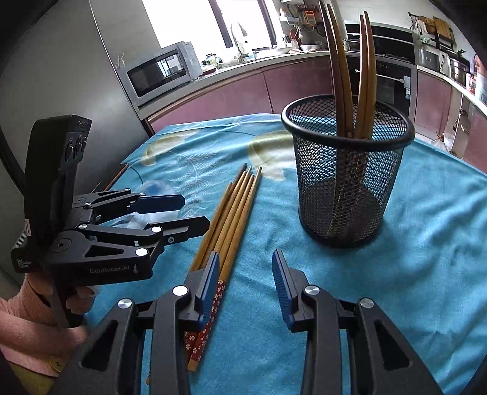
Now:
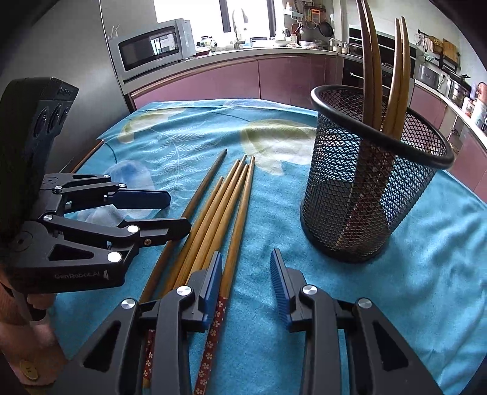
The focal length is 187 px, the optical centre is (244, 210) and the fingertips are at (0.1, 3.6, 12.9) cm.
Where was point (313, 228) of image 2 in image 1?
[308, 221]
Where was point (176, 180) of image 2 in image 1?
[196, 193]
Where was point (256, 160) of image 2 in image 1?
[262, 170]
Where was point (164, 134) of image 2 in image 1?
[183, 155]
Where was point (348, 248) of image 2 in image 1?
[338, 235]
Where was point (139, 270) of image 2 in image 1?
[167, 267]
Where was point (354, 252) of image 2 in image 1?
[344, 238]
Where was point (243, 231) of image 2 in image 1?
[251, 230]
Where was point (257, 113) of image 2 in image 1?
[262, 127]
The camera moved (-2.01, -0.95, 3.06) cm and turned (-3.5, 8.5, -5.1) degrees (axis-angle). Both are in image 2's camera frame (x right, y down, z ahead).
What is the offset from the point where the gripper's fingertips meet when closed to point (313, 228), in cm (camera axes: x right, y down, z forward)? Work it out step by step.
In image 1: (308, 221)
Lens distortion: small
Corrected for the turn = (308, 221) rotated by (3.5, -8.5, 5.1) degrees = (278, 214)
Shift in x = 278 - 313 = -35 px
Pixels from centre = 278 - 244 = 34 px
Depth = (focal length × move right - pixels from centre × move ahead) / shift = (187 × (-2.01) - 34 × 3.06) / (-35) = (-375.87 - 104.04) / (-35) = -479.91 / (-35) = 13.7 cm
Right of the camera ≈ 5.3 cm
Down from the camera ≈ 1.4 cm
Offset = (right, down, depth) - fingertips = (5.3, 1.4, 13.7) - (0.1, 3.6, 12.9) = (5.2, -2.2, 0.8) cm
Between the fingers? no
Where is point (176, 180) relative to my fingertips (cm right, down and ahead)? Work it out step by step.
In image 1: (196, 193)
Lens distortion: small
Corrected for the turn = (196, 193) rotated by (3.5, -8.5, 5.1) degrees = (167, 174)
Shift in x = 167 - 176 = -9 px, too small to triangulate
Depth ≈ 19.3 cm
Right of the camera ≈ -7.4 cm
Down from the camera ≈ -3.3 cm
Offset = (right, down, depth) - fingertips = (-7.4, -3.3, 19.3) - (0.1, 3.6, 12.9) = (-7.5, -6.9, 6.4) cm
Between the fingers? no
